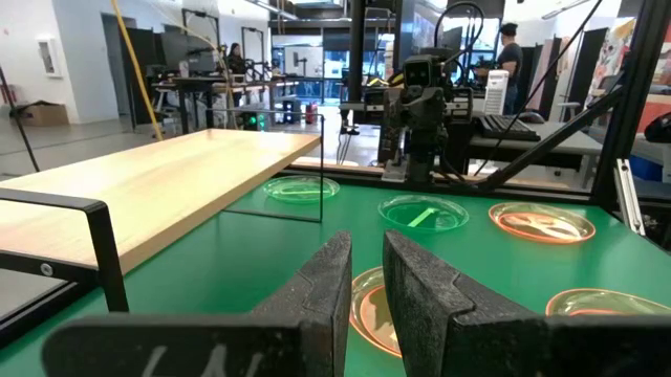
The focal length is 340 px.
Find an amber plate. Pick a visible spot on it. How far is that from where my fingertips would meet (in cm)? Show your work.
Where the fingertips would meet: at (369, 250), depth ≈ 11.0 cm
Amber plate: at (581, 302), depth ≈ 38.4 cm
Forward = object depth − fingertip depth = 38.4 − 11.0 = 27.4 cm
Right of the fingertips ≈ 26.8 cm
Down from the fingertips ≈ 10.8 cm
Straight-line distance = √(forward² + right² + down²) = √(27.4² + 26.8² + 10.8²) = 39.8 cm
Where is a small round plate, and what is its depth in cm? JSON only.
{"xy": [541, 223], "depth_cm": 59.9}
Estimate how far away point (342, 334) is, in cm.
7.5
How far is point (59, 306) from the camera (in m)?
0.36
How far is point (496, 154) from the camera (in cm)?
104.7
